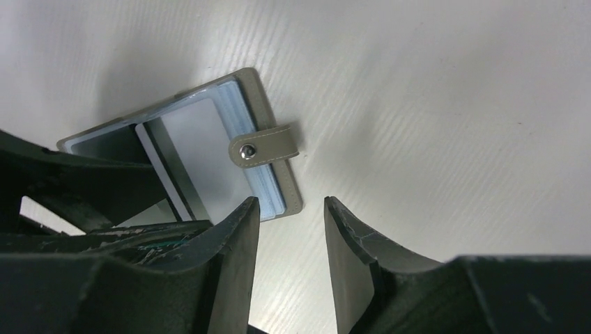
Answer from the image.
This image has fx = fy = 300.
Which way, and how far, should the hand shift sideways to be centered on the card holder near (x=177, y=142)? Left 3.0 in
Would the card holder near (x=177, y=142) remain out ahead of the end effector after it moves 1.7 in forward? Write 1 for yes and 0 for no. 1
